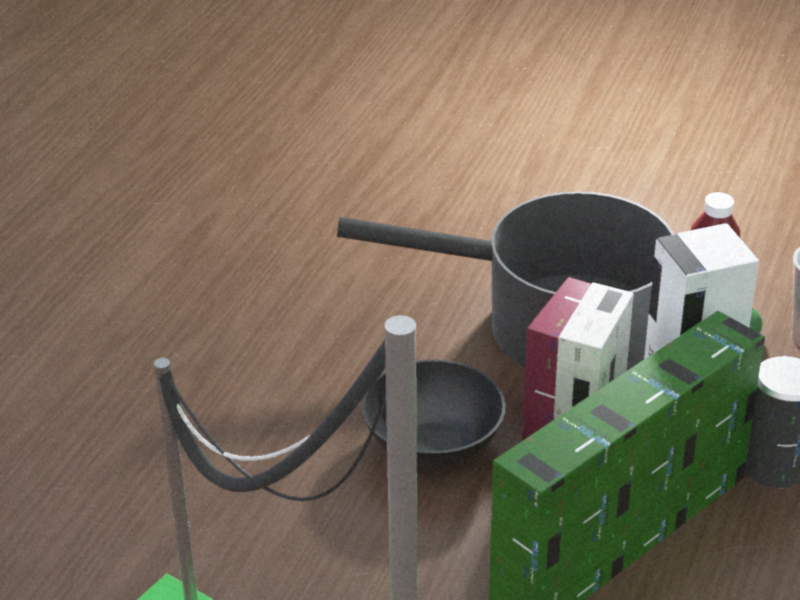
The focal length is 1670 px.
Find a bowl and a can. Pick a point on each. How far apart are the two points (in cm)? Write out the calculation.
Bowl: at (445, 412), depth ≈ 174.8 cm
Can: at (776, 426), depth ≈ 161.2 cm
Offset across the image ≈ 31.5 cm
Depth offset = 174.8 - 161.2 = 13.6 cm
Straight-line distance = sqrt(offset across the image^2 + depth offset^2) = sqrt(31.5^2 + 13.6^2) = 34.3 cm
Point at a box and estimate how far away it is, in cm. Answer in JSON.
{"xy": [624, 466], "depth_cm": 148.5}
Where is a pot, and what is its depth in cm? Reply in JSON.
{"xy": [548, 257], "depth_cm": 192.9}
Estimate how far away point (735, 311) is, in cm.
161.3
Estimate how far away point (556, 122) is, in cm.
222.8
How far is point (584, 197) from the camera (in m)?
1.886
